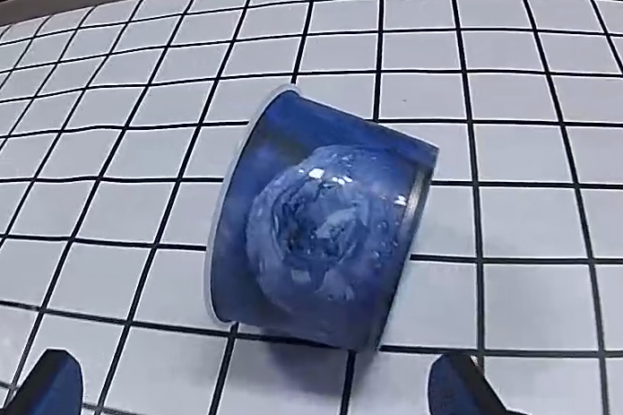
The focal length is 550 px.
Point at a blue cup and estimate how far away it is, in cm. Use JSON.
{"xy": [324, 194], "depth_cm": 14.3}
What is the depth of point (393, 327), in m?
0.190
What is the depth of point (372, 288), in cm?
14.1
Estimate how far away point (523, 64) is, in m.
0.257
